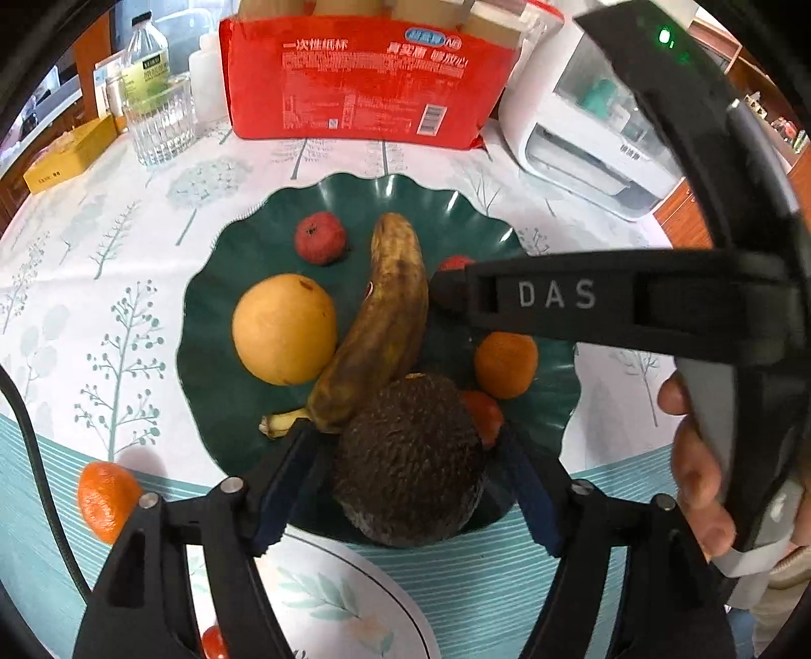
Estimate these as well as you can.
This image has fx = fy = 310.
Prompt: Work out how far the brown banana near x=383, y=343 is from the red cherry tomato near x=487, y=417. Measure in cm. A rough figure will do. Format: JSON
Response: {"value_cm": 6}

